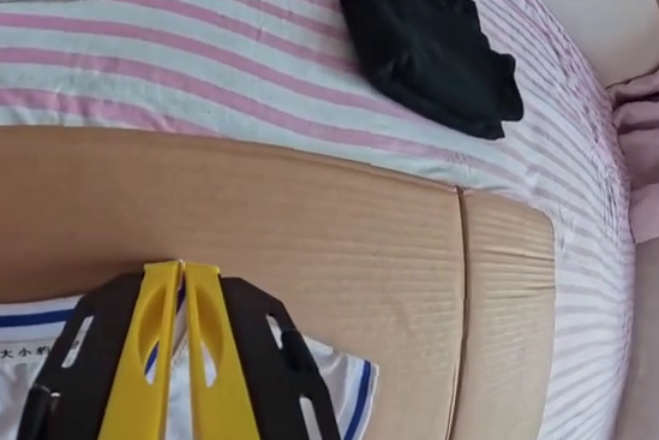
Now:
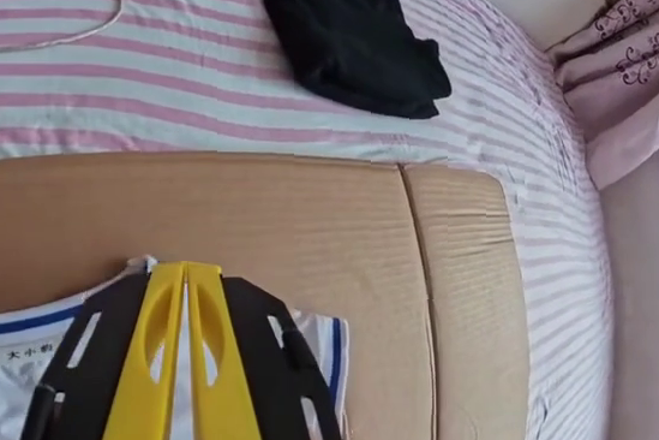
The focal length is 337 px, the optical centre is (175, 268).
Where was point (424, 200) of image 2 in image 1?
[477, 232]
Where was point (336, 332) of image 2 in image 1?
[365, 376]
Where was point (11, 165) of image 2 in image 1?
[23, 133]
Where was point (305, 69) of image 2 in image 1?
[374, 62]
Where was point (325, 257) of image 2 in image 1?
[366, 284]
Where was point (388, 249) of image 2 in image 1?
[432, 281]
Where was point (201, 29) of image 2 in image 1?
[261, 0]
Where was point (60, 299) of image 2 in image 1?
[62, 298]
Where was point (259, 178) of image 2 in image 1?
[308, 183]
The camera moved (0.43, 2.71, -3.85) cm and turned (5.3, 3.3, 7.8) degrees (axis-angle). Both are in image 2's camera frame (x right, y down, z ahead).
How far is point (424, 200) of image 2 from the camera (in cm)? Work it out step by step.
Same point in image 1: (477, 232)
Lens distortion: too large to triangulate
Estimated depth ~ 36.0 cm
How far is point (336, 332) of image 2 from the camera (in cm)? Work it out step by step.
Same point in image 1: (365, 376)
Lens distortion: too large to triangulate
Estimated depth ~ 28.4 cm
